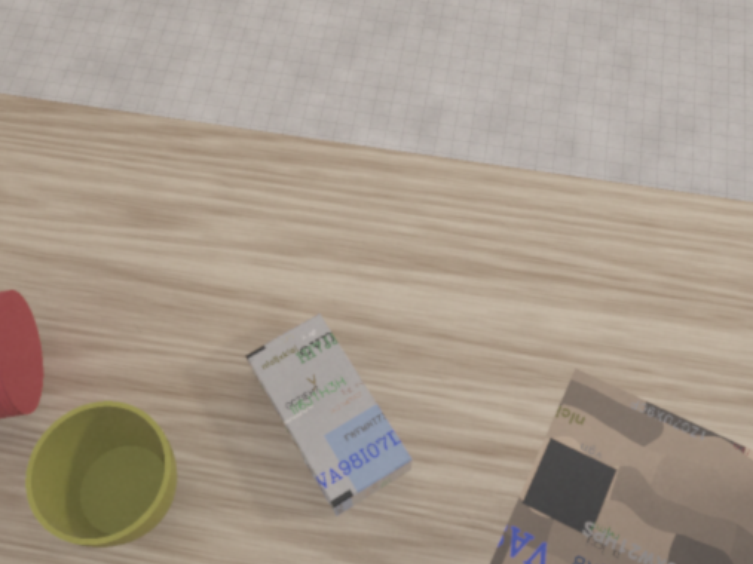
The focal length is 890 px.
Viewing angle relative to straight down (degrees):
24 degrees
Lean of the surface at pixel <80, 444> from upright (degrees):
13 degrees
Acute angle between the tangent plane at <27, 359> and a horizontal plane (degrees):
90 degrees
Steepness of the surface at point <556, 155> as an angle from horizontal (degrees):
0 degrees
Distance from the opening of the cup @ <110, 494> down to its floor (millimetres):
41 millimetres
